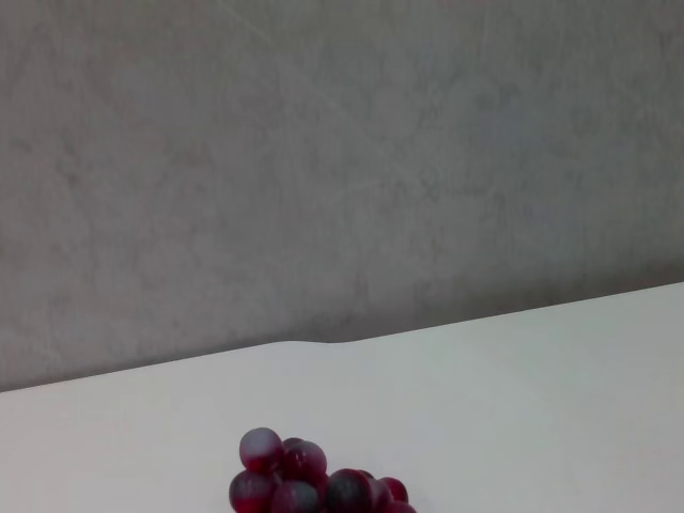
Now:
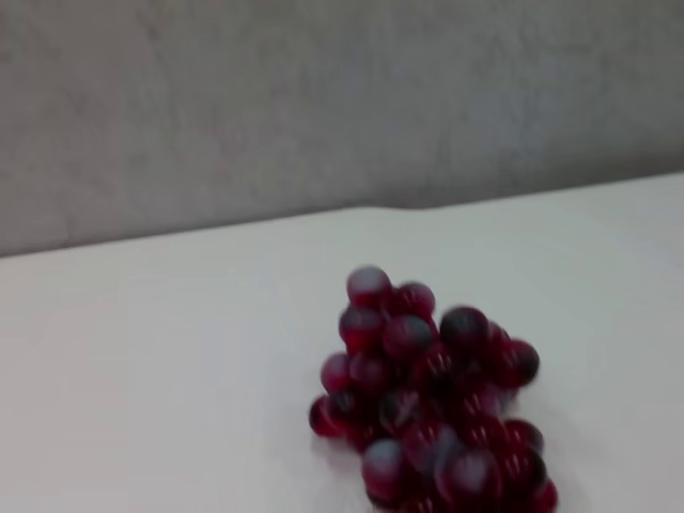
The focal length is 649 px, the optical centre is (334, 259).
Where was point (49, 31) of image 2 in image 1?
out of view
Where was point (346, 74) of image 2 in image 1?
[264, 216]
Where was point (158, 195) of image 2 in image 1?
[78, 334]
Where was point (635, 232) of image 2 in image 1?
[535, 364]
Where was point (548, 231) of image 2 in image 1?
[456, 364]
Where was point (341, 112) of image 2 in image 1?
[260, 251]
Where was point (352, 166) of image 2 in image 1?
[272, 300]
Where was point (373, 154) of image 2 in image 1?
[293, 288]
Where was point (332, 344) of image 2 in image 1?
hidden
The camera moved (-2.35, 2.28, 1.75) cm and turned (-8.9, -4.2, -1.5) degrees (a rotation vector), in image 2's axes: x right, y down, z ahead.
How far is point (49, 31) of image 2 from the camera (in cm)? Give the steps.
Same point in image 1: out of view, so can't triangulate
Depth by eye: about 43.6 cm
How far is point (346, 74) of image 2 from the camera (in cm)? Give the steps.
Same point in image 1: (264, 216)
Lens distortion: small
Without the rotation = (264, 216) rotated by (8.9, 4.2, 1.5) degrees = (313, 112)
Shift in y = 112 - 74 = 38 px
Pixels from centre = 112 - 259 = -147 px
Depth = (focal length * move down - pixels from centre * move ahead) / shift = (649 * 2.28 - (-147) * 1.75) / 38 = (1479.72 - (-257.25)) / 38 = 1736.97 / 38 = 45.7 cm
